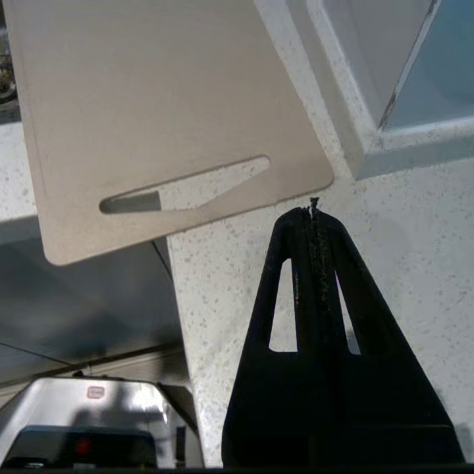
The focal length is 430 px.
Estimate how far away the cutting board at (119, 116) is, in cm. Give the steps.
True span ~ 24.6 cm
Endpoints: (24, 133), (293, 87)
Span in the image = sqrt((293 - 24)**2 + (133 - 87)**2) = 273 px
Distance = focal length * true span / span in the image = 430 * 24.6 / 273 = 38.7 cm
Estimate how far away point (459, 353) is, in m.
0.32
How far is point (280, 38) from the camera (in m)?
0.42
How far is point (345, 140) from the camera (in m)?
0.37
